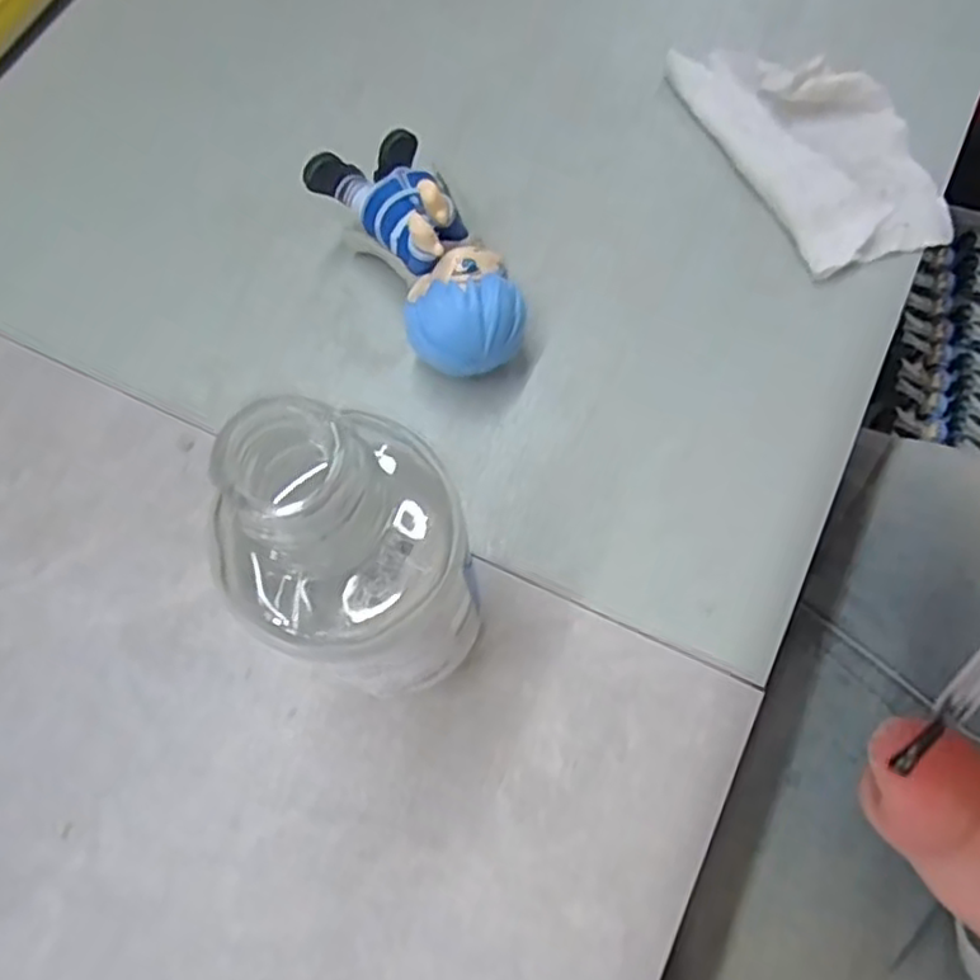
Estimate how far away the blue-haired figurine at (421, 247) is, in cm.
18.7
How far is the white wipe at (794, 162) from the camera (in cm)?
20.9
